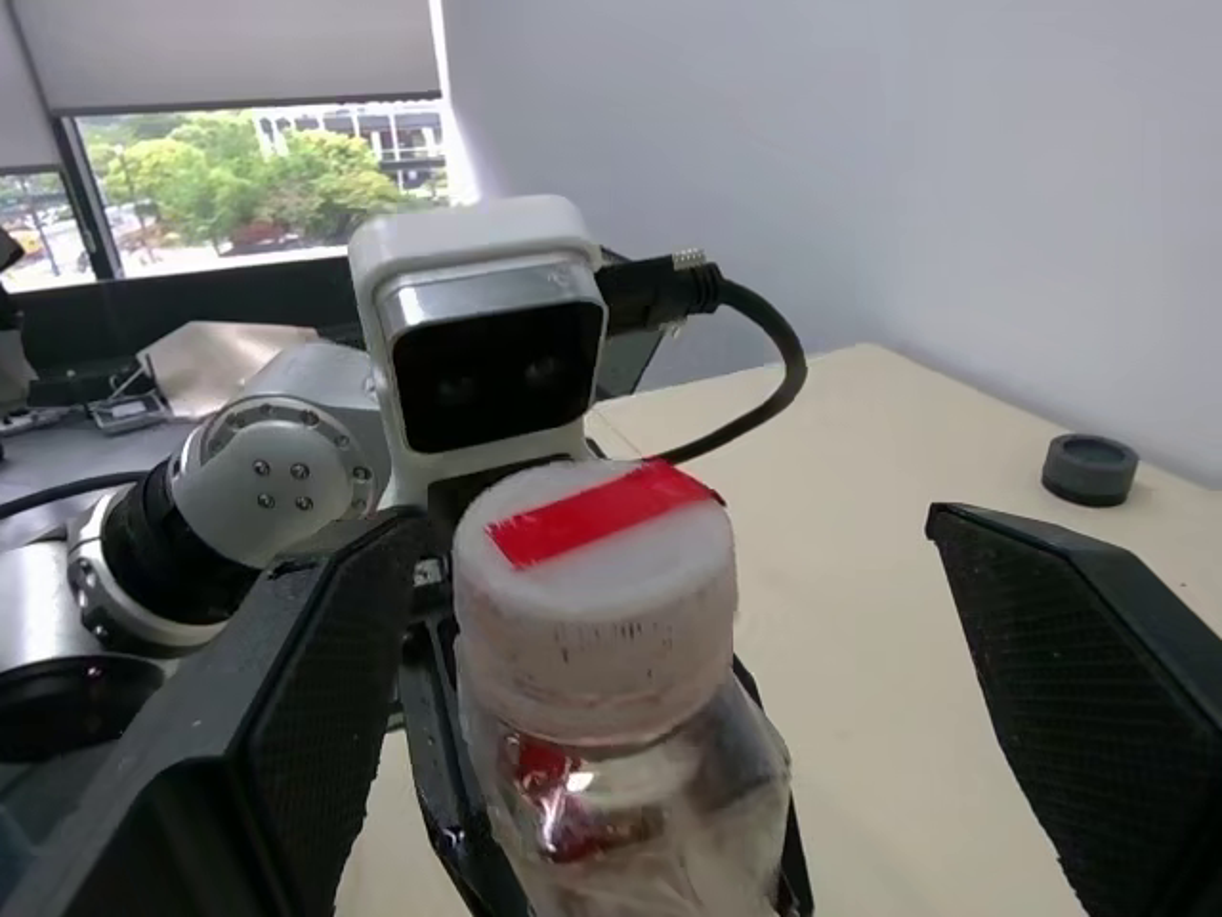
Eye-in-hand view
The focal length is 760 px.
Question: Which direction, left or right, is a sideways-moving arm going if it passes over the small grey cap near (1089,469) before the bottle near (566,707)?
Answer: Left.

Question: If the small grey cap near (1089,469) and the bottle near (566,707) got mixed up and traded places, where would the small grey cap near (1089,469) sit relative to the bottle near (566,707) afterward, right or left?
Answer: Left.

Question: With view-space z negative in front of the camera, would the bottle near (566,707) or the small grey cap near (1089,469) have a z of greater magnitude? Answer the bottle near (566,707) or the small grey cap near (1089,469).
Answer: The small grey cap.

Question: Calling sorted(objects, key=lambda o: o.y) on pixel coordinates with y pointing down, which is first, the small grey cap near (1089,469) or the bottle near (566,707)?
Answer: The small grey cap.

